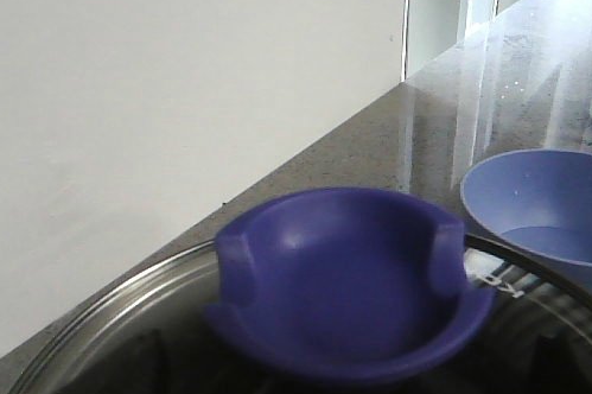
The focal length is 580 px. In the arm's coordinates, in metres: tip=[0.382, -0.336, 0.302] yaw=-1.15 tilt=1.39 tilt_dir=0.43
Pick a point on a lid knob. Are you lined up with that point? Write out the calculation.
Lid knob: pixel (350, 284)
Where the gripper would land if lowered straight down: (349, 373)
Offset right in the image ≈ 0.000 m
Offset up in the image ≈ 0.021 m
Image right, in the arm's axes = (cos(yaw), sin(yaw)) = (cos(-1.15), sin(-1.15)) = (0.408, -0.913)
Image up, in the arm's axes = (-sin(yaw), cos(yaw)) = (0.913, 0.408)
Move = offset right * image right + offset up * image up = 0.000 * (0.408, -0.913) + 0.021 * (0.913, 0.408) = (0.019, 0.009) m
Target = tip + move = (0.382, -0.336) + (0.019, 0.009) = (0.401, -0.327) m
Distance to move = sqrt(0.019^2 + 0.009^2) = 0.021 m
Lined up (within 0.02 m)? 0.021 >= 0.02, so no
